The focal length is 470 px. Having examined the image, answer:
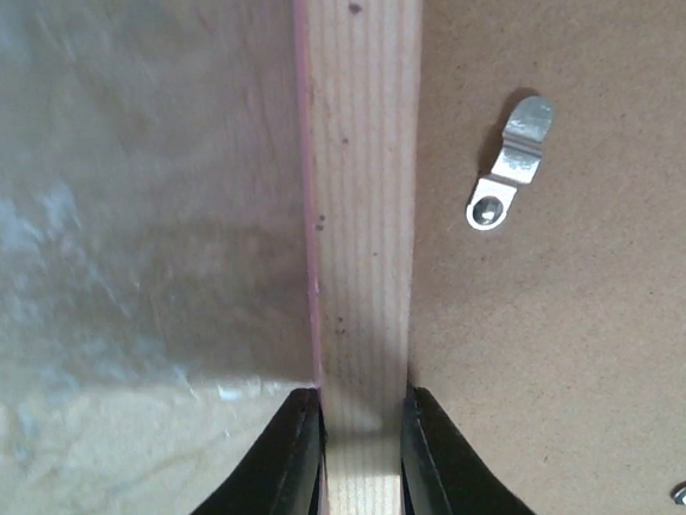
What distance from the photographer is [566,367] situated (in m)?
0.10

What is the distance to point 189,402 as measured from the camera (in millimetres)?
104

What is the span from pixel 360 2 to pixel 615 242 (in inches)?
2.67

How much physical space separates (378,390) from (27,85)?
0.08m

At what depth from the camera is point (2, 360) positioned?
9.3cm

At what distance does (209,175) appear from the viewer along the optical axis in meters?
0.08

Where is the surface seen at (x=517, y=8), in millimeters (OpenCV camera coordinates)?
(28, -39, 72)

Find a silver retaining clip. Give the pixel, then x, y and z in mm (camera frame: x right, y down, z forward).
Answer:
[511,165], at (30, -17, 82)

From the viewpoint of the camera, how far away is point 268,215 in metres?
0.09

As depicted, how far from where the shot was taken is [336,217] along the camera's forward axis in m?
0.08

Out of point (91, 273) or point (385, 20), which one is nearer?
point (385, 20)

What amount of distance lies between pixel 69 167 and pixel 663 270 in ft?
0.39

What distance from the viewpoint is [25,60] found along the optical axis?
7.1 cm

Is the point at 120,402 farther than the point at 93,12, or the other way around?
the point at 120,402

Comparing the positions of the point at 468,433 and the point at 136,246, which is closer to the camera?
the point at 136,246

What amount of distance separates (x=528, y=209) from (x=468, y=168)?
0.049 ft

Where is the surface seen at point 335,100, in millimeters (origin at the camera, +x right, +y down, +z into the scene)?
(-1, -24, 70)

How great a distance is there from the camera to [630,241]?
0.09 m
